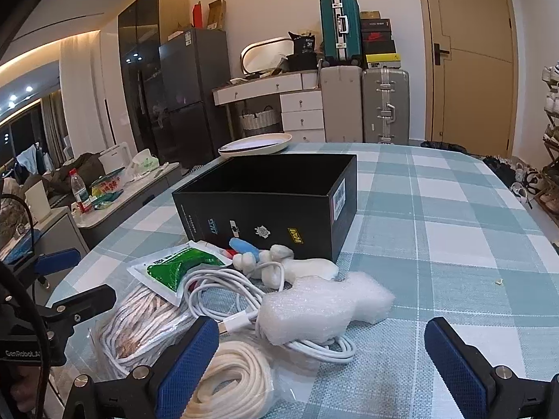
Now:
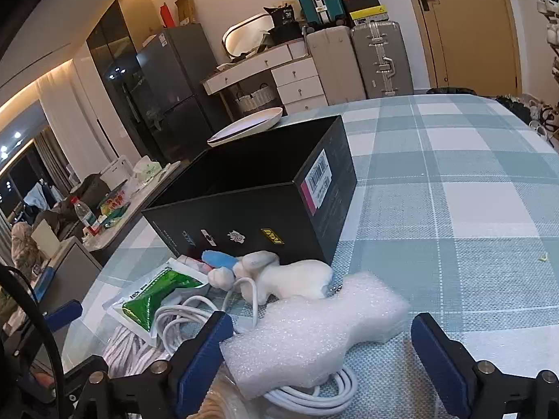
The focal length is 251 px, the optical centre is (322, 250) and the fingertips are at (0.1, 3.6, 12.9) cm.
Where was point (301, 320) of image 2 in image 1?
[323, 290]
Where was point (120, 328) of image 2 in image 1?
[139, 287]
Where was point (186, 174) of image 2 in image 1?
[216, 172]
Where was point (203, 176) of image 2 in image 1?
[227, 178]
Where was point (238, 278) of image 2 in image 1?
[262, 262]
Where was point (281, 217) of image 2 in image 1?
[307, 221]
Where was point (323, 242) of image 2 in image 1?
[333, 247]
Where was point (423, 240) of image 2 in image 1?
[406, 260]
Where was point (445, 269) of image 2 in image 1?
[421, 280]
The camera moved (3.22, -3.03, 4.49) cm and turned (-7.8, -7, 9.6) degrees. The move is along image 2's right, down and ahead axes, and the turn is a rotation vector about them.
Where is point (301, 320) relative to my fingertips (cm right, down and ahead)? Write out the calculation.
In image 1: (323, 290)
Lens distortion: small
Without the rotation = (323, 290) rotated by (7.8, 7, -9.6) degrees = (357, 253)
Disparity in y = 253 - 320 = -67 px
Pixels from centre = 253 - 250 = 3 px
Depth = (focal length · move down - pixels from centre · move ahead) / disparity = (251 · (-3.03) - 3 · 4.49) / (-67) = (-760.53 - 13.47) / (-67) = -774 / (-67) = 11.6 cm
Right of the camera ≈ -1.0 cm
Down from the camera ≈ 3.4 cm
From the fingertips = (right, down, depth) - fingertips = (-1.0, 3.4, 11.6) - (0.1, 3.6, 12.9) = (-1.1, -0.2, -1.3) cm
Between the fingers? yes
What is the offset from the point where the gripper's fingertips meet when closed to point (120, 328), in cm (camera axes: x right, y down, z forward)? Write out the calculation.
In image 1: (139, 287)
Lens distortion: too large to triangulate
Depth ≈ 13.8 cm
Right of the camera ≈ -15.6 cm
Down from the camera ≈ 6.0 cm
From the fingertips = (right, down, depth) - fingertips = (-15.6, 6.0, 13.8) - (0.1, 3.6, 12.9) = (-15.7, 2.4, 0.9) cm
Between the fingers? no
